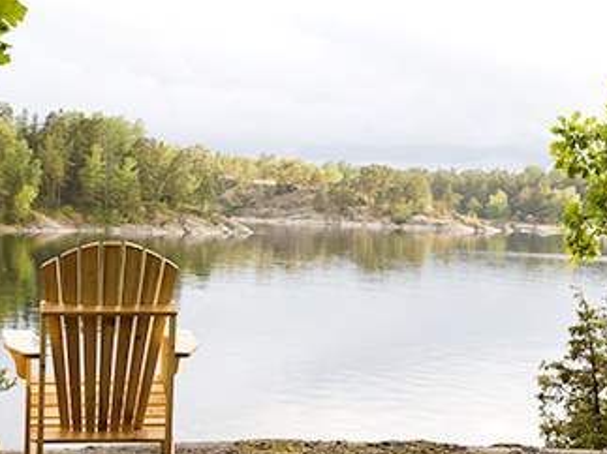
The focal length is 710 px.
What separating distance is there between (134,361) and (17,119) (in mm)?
74473

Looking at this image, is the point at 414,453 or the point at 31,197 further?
the point at 31,197

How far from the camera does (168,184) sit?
72.5 metres

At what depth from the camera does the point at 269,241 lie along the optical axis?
2505 inches

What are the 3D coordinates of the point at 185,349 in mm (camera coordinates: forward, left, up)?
(3458, 584, -604)

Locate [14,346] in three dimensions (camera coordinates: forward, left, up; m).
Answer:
(3.47, 1.46, -0.60)

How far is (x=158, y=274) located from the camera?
10.6ft

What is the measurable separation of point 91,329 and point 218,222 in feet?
240

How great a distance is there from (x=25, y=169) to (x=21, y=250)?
23.0m

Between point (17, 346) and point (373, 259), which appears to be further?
point (373, 259)

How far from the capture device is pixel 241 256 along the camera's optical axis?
46455 millimetres

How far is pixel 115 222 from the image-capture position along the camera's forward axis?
64024mm

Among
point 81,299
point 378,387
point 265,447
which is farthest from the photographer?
point 378,387

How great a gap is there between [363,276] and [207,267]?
8296 mm

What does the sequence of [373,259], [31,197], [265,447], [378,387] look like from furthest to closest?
[31,197] > [373,259] > [378,387] > [265,447]

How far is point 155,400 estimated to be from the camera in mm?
3630

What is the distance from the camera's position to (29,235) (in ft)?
183

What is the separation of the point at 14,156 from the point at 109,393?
60.7 meters

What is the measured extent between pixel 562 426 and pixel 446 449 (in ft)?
11.8

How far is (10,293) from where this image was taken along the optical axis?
23.8 metres

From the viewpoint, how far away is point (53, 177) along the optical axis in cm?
6292

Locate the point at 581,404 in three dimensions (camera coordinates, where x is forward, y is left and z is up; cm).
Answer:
(771, -286, -184)

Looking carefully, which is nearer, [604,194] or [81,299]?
[81,299]
